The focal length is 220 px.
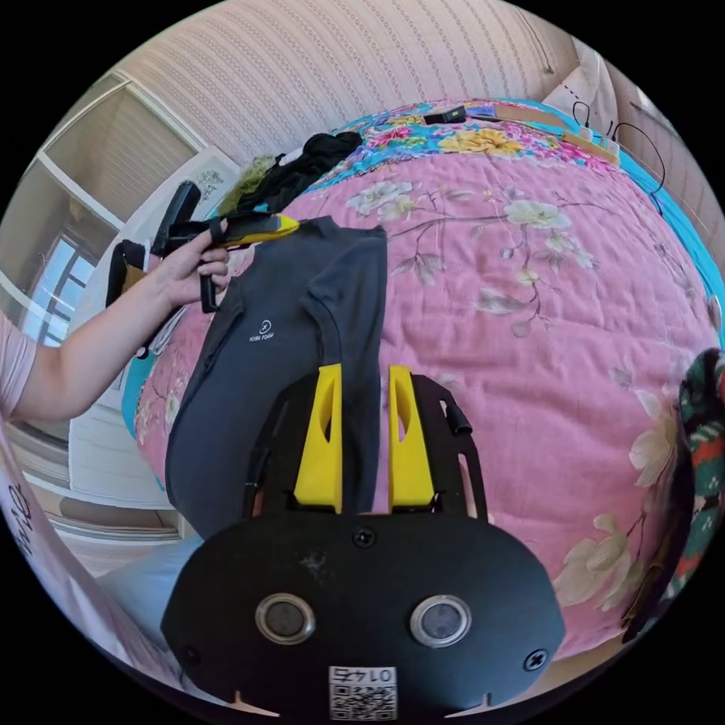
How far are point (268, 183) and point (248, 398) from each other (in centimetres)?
75.9

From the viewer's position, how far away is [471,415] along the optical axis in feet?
0.519

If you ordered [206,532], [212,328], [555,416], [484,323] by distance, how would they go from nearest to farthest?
[555,416], [484,323], [206,532], [212,328]

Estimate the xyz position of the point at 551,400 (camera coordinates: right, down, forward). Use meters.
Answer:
(0.149, 0.029, 0.130)

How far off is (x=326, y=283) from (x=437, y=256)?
0.137m

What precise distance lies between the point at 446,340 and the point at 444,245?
0.408 feet

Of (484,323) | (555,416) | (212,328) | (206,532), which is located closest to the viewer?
(555,416)

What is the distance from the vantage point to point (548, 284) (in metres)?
0.162

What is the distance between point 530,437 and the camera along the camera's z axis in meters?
0.130

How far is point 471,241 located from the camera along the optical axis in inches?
8.35

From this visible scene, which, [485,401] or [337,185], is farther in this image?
[337,185]

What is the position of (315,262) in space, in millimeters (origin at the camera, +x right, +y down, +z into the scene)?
(-73, -154, 312)

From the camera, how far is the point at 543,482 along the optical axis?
0.113 m

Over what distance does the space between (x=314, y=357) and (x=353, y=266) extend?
0.122 meters

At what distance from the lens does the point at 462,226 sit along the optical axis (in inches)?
8.78

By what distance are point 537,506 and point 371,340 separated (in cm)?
21.1

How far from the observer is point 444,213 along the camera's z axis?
24.1cm

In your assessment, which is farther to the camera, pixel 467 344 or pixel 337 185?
pixel 337 185

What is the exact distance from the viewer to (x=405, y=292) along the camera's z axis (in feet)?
0.749

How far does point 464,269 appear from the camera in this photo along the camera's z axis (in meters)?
0.208

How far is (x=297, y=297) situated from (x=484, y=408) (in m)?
0.277

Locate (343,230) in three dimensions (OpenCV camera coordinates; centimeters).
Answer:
(-3.1, -20.8, 30.8)
